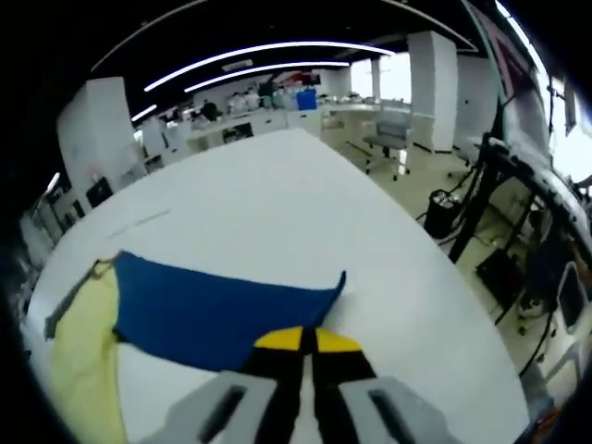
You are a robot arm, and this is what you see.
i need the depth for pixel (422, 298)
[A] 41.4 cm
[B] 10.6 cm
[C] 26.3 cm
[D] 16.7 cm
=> [D]
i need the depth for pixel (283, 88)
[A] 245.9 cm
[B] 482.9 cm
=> [B]
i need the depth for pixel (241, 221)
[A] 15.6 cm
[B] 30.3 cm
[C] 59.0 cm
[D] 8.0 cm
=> [B]
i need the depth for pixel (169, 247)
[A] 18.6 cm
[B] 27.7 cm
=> [B]
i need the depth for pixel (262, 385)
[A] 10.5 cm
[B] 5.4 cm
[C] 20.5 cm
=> [B]
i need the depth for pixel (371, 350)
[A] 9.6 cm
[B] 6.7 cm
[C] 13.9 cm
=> [C]
